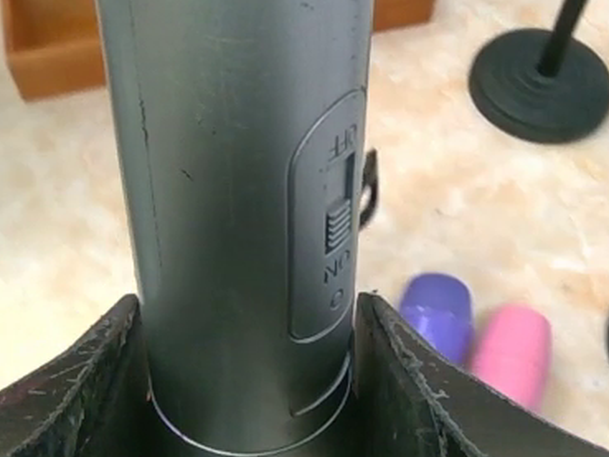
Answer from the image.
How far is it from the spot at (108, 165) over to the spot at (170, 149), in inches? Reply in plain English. From the spot at (108, 165) to the spot at (170, 149) it is 18 in.
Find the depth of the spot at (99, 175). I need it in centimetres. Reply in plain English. The spot at (99, 175) lies at roughly 52 cm from the camera.
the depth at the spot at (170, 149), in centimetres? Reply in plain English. The distance from the camera to the spot at (170, 149) is 10 cm.
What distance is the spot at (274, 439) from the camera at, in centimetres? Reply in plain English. Seen from the camera, the spot at (274, 439) lies at a depth of 12 cm.
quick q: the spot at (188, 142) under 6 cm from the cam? no
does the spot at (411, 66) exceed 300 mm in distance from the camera yes
